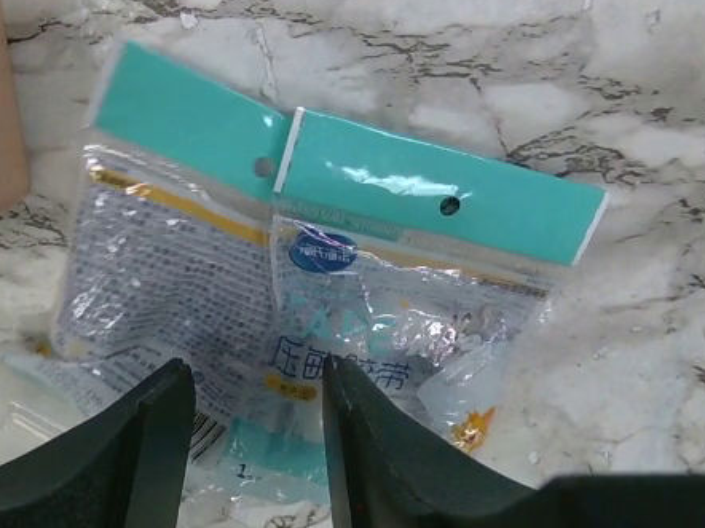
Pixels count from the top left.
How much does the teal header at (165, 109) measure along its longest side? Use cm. Around 4.2 cm
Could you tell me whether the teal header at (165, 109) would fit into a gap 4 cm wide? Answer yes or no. Yes
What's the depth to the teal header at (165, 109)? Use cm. Around 13.8 cm
